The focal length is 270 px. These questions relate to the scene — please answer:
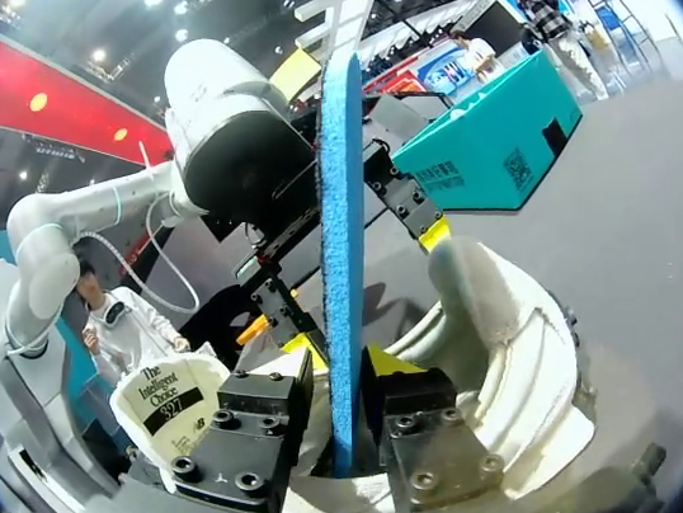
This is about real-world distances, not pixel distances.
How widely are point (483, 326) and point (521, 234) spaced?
0.237 meters

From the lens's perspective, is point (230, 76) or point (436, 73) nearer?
point (230, 76)

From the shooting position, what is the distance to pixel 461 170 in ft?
1.133

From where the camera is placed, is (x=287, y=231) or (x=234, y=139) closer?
(x=234, y=139)

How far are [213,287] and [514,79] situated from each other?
274.1cm

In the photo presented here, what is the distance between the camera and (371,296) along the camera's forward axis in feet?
1.425

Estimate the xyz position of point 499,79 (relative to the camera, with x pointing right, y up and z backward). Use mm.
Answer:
(331, 365, -398)

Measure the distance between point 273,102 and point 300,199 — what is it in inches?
3.81

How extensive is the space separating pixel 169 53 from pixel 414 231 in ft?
20.755

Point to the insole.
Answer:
(340, 188)

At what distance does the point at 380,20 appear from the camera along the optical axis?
525.6 centimetres

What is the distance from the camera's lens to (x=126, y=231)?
13.595 feet

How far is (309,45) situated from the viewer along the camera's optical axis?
5.036 metres

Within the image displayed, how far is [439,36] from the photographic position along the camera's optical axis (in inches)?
207.64

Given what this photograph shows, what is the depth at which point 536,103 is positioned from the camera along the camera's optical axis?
0.885 ft

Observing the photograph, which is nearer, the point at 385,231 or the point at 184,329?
the point at 385,231

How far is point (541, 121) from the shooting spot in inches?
10.86

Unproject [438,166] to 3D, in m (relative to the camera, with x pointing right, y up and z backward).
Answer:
(0.155, 0.142, -0.394)
